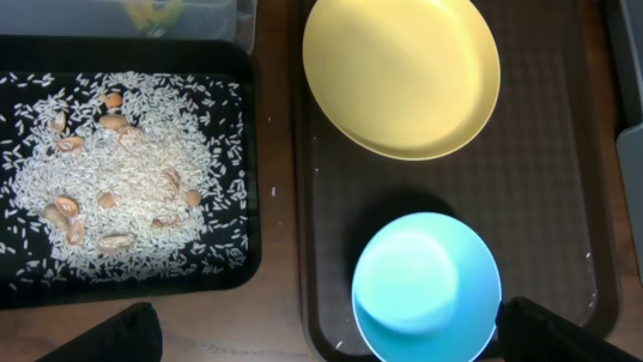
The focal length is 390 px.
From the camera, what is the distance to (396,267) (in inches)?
12.72

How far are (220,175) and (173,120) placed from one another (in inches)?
2.33

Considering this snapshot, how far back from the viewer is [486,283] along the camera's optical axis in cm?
30.4

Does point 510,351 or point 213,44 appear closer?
point 510,351

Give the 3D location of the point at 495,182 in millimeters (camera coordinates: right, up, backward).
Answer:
(163, -2, -361)

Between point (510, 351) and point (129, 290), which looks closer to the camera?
point (510, 351)

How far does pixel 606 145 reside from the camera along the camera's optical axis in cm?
39.4

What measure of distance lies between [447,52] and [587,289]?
263 mm

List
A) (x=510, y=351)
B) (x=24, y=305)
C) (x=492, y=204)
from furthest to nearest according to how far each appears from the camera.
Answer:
(x=492, y=204)
(x=24, y=305)
(x=510, y=351)

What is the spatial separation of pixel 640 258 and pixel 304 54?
1.249 ft

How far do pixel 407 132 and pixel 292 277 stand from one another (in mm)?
162

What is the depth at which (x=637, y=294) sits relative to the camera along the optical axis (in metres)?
0.38

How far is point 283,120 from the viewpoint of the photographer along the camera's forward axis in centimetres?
33.5

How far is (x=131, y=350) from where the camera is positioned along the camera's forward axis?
0.281 feet

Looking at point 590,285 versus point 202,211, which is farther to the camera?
point 590,285

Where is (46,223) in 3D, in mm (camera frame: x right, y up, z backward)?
(-204, -32, -288)

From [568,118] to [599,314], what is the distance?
193mm

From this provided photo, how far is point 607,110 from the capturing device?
1.314 feet

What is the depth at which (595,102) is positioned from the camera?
399mm

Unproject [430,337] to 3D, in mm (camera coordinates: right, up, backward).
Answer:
(89, -128, -315)

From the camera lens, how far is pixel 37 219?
0.943ft

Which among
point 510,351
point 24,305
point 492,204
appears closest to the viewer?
point 510,351

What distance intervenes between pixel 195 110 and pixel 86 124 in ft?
0.27
